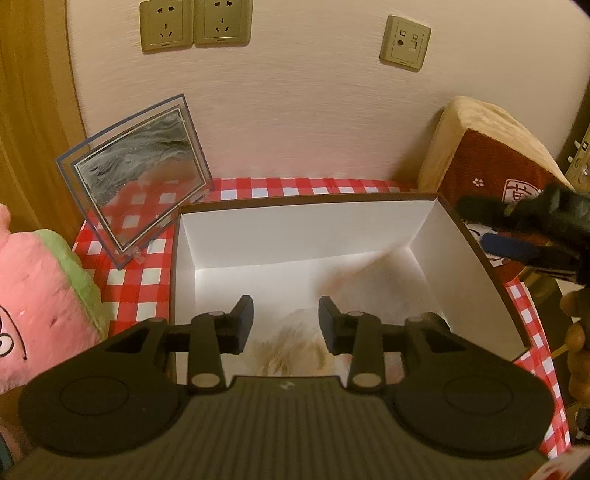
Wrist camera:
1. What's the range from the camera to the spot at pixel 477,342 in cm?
approx. 26.7 centimeters
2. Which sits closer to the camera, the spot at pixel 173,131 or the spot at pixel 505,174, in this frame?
the spot at pixel 505,174
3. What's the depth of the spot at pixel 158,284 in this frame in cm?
approx. 33.2 centimeters
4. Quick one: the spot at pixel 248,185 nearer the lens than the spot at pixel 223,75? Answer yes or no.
no
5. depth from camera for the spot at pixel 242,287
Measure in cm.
approx. 34.5 centimeters
